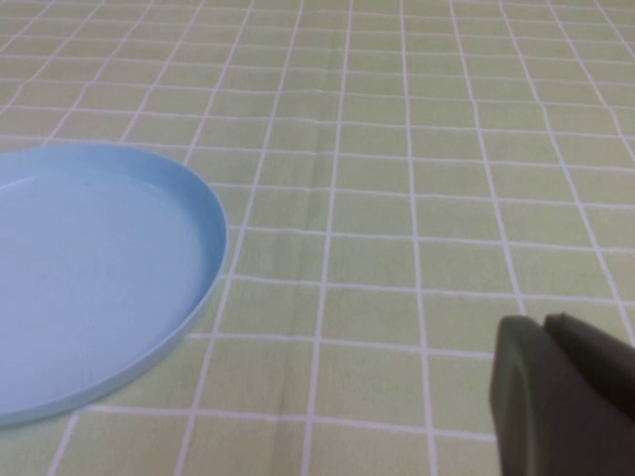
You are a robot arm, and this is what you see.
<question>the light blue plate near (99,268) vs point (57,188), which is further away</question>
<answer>point (57,188)</answer>
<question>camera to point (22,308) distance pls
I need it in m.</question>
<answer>approx. 0.303 m</answer>
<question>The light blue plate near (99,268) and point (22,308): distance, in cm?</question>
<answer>approx. 4.2 cm</answer>
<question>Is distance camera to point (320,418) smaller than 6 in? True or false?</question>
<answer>false</answer>
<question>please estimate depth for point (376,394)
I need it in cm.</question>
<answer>approx. 26.9 cm</answer>
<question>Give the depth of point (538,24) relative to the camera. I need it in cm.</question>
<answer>approx. 57.5 cm</answer>
